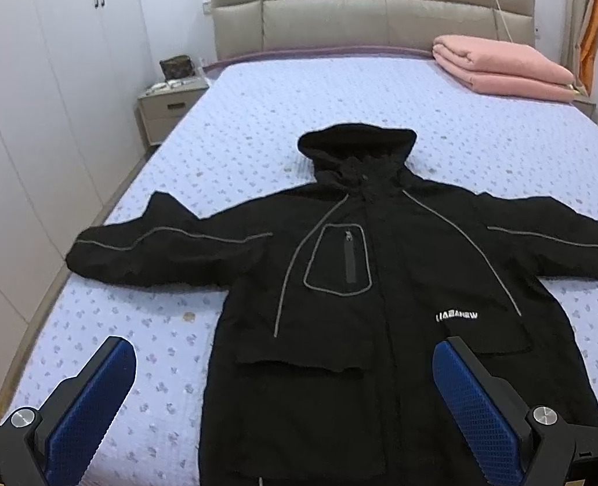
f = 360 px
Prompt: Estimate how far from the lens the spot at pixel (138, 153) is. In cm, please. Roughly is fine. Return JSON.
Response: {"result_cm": 196}

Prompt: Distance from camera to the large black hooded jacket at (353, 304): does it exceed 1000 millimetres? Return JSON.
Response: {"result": false}

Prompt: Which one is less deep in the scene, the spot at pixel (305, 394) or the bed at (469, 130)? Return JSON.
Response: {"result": "spot at pixel (305, 394)"}

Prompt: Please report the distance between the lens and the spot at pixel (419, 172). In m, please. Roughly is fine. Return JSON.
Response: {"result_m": 0.82}

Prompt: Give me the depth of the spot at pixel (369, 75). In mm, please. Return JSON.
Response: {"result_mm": 1425}

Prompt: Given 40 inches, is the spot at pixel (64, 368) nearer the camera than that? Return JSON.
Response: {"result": true}

